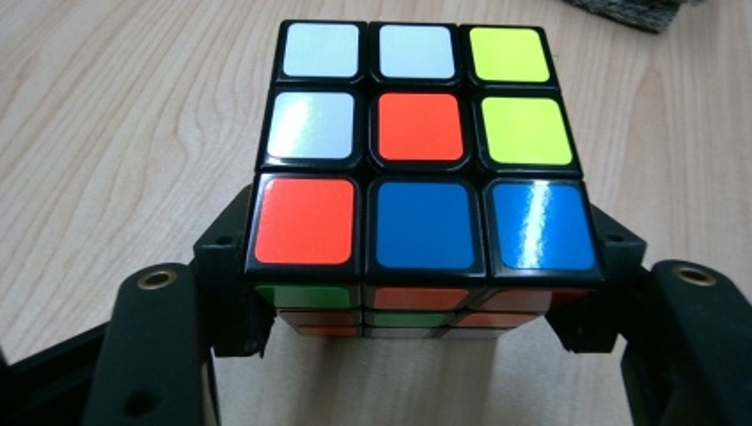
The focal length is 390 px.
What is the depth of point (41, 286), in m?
0.11
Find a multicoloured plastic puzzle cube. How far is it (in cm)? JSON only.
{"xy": [421, 233], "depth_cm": 6.3}
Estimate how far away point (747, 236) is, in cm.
12.3
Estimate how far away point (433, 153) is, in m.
0.07
